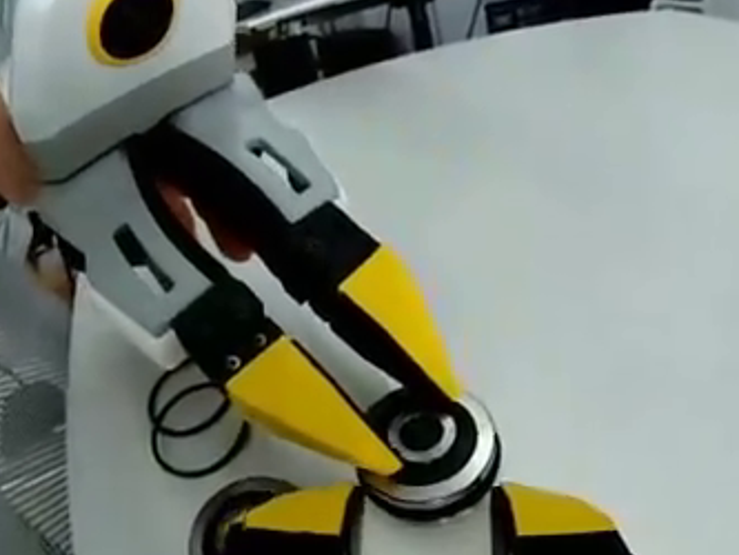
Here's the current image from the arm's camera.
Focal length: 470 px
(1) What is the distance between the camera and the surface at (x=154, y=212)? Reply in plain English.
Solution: The camera sees the surface at (x=154, y=212) at a depth of 12.9 centimeters.
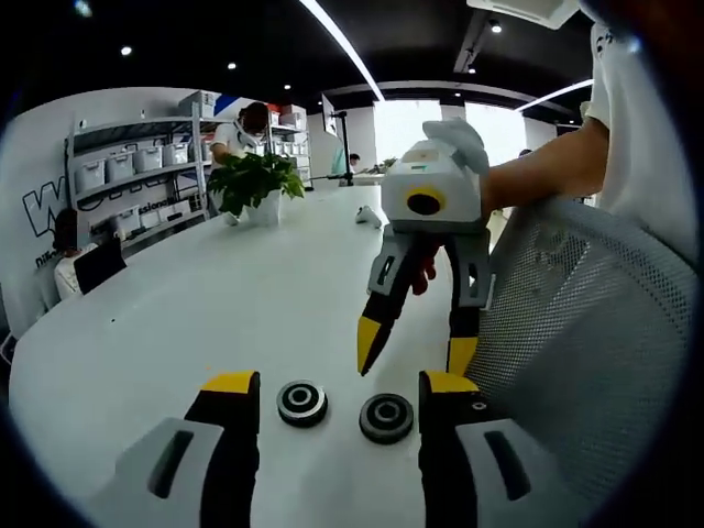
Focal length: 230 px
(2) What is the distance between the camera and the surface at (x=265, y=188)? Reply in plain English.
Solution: The camera sees the surface at (x=265, y=188) at a depth of 74.2 centimeters.
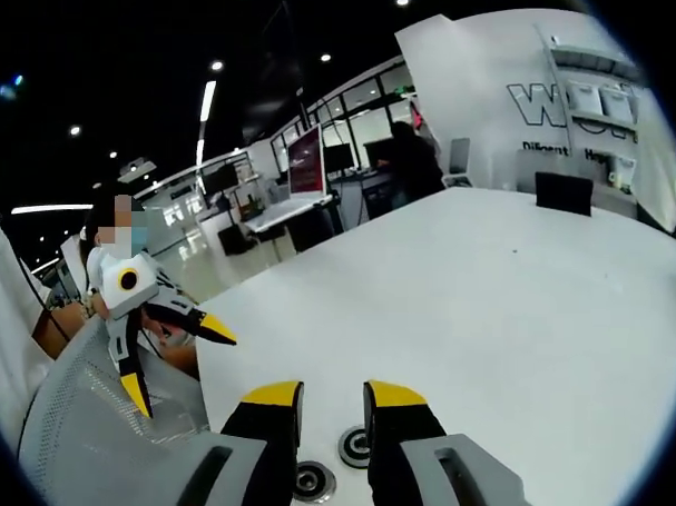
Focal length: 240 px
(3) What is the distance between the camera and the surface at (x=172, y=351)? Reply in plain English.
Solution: The camera sees the surface at (x=172, y=351) at a depth of 52.8 centimeters.
